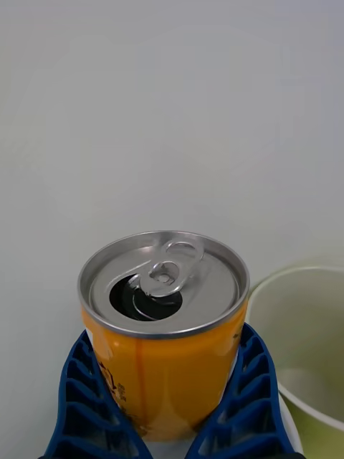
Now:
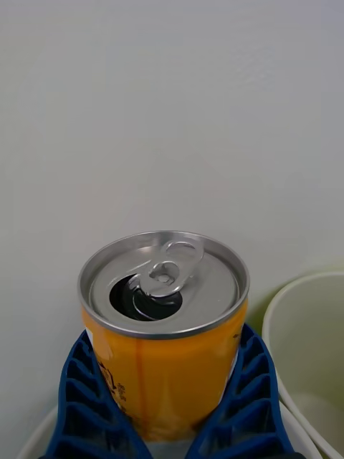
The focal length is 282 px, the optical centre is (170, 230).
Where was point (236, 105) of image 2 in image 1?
[205, 162]
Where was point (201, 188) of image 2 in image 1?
[186, 220]
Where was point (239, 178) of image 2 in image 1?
[213, 209]
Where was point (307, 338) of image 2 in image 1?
[286, 322]
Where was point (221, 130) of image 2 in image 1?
[196, 180]
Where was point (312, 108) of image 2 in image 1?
[263, 153]
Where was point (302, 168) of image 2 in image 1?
[262, 195]
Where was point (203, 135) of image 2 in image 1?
[183, 185]
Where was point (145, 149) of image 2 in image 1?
[144, 200]
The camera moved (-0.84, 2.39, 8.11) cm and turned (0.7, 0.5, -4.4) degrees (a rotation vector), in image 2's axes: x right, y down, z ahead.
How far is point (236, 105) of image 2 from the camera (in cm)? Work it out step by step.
In image 1: (205, 162)
Lens distortion: small
Without the rotation = (205, 162) rotated by (-0.7, -0.5, 4.4) degrees = (207, 168)
Parallax in y = 168 − 105 = 63 px
Pixels from centre = 168 − 230 = -62 px
Depth = (focal length × move down − pixels from centre × move ahead) / parallax = (282 × 2.39 − (-62) × 8.11) / 63 = (673.98 − (-502.82)) / 63 = 1176.8 / 63 = 18.7 cm
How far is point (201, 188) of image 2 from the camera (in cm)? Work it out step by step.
In image 1: (186, 220)
Lens distortion: small
Without the rotation = (186, 220) rotated by (-0.7, -0.5, 4.4) degrees = (184, 225)
Parallax in y = 225 − 188 = 37 px
Pixels from centre = 225 − 230 = -5 px
Depth = (focal length × move down − pixels from centre × move ahead) / parallax = (282 × 2.39 − (-5) × 8.11) / 37 = (673.98 − (-40.55)) / 37 = 714.53 / 37 = 19.3 cm
